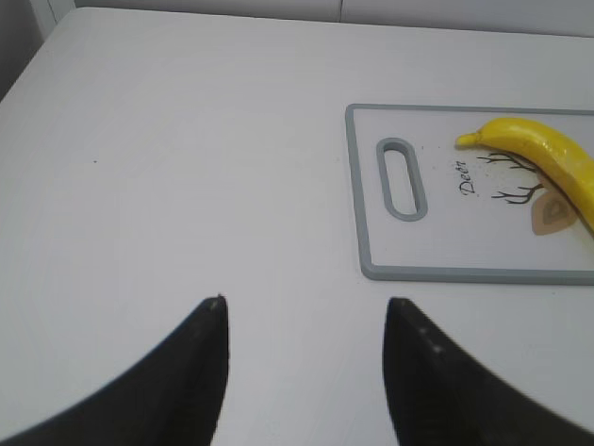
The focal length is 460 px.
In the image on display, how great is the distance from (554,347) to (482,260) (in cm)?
8.4

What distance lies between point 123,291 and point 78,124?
22.0 centimetres

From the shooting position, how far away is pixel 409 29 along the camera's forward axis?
64.5cm

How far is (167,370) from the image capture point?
0.274ft

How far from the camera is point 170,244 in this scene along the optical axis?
402 mm

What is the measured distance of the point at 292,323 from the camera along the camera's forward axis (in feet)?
1.190

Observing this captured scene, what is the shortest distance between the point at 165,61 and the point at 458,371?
57.1cm

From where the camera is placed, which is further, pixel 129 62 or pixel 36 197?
pixel 129 62

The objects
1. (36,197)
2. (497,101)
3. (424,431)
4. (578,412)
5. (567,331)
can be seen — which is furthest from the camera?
(497,101)

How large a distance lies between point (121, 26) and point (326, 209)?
40.6cm

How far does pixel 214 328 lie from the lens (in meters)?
0.102

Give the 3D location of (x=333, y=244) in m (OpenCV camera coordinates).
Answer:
(0.032, 0.019, 0.411)

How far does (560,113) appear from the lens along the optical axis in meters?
0.532

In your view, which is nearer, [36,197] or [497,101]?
[36,197]

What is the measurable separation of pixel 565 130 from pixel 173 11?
21.45 inches

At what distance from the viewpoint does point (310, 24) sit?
2.111 feet

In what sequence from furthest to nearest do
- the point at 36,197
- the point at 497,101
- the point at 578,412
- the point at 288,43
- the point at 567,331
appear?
the point at 288,43 → the point at 497,101 → the point at 36,197 → the point at 567,331 → the point at 578,412

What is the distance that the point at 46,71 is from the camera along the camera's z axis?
54.9 cm

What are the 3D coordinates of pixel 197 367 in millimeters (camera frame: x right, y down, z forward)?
(-19, 28, 91)

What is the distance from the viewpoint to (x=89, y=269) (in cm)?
38.4

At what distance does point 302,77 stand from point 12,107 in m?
0.325

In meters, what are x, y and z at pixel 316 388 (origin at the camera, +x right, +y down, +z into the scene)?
(0.014, 0.118, 0.333)

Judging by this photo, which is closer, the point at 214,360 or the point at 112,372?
the point at 214,360
